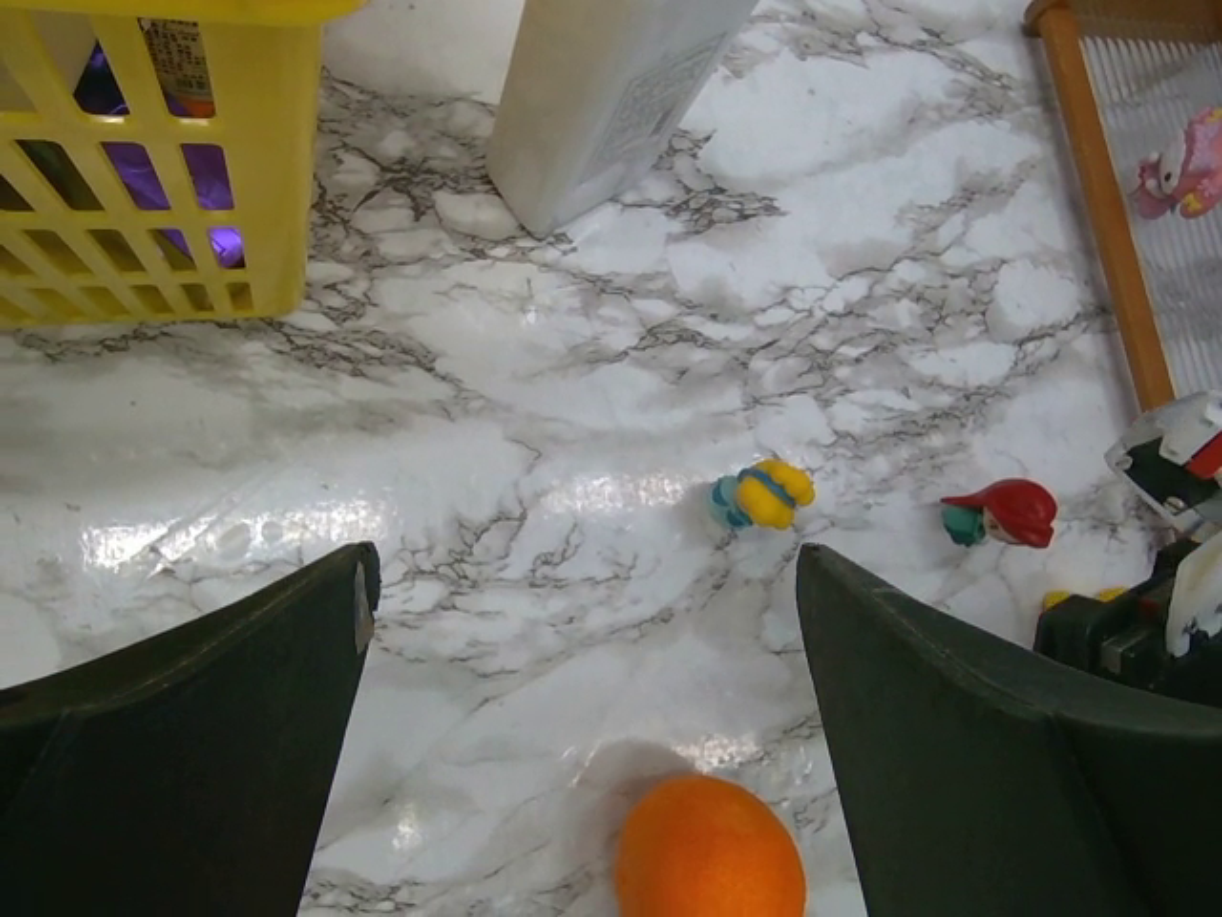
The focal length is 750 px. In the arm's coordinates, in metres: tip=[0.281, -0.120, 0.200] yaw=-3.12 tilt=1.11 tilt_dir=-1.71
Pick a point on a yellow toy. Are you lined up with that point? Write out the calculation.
Yellow toy: pixel (766, 495)
Spot straight below the gripper: (470, 599)
Offset right in the image ≈ 0.118 m
Offset up in the image ≈ 0.043 m
Image right, in the arm's axes = (cos(yaw), sin(yaw)) = (cos(-3.12), sin(-3.12)) = (-1.000, -0.022)
Image up, in the arm's axes = (-sin(yaw), cos(yaw)) = (0.022, -1.000)
Move = offset right × image right + offset up × image up = 0.118 × (-1.000, -0.022) + 0.043 × (0.022, -1.000) = (-0.117, -0.046) m
New position = tip + move = (0.281, -0.120) + (-0.117, -0.046) = (0.164, -0.166) m
Length of the move = √((-0.117)² + (-0.046)²) = 0.126 m
Lined up (within 0.02 m)? 0.126 ≥ 0.02, so no
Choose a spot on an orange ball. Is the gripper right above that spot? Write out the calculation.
Orange ball: pixel (707, 851)
Spot straight below the gripper: (470, 599)
Offset right in the image ≈ 0.080 m
Offset up in the image ≈ -0.091 m
Image right, in the arm's axes = (cos(yaw), sin(yaw)) = (cos(-3.12), sin(-3.12)) = (-1.000, -0.022)
Image up, in the arm's axes = (-sin(yaw), cos(yaw)) = (0.022, -1.000)
Move = offset right × image right + offset up × image up = 0.080 × (-1.000, -0.022) + (-0.091) × (0.022, -1.000) = (-0.082, 0.089) m
New position = tip + move = (0.281, -0.120) + (-0.082, 0.089) = (0.199, -0.031) m
Length of the move = √((-0.082)² + 0.089²) = 0.121 m
Lined up (within 0.02 m)? 0.121 ≥ 0.02, so no
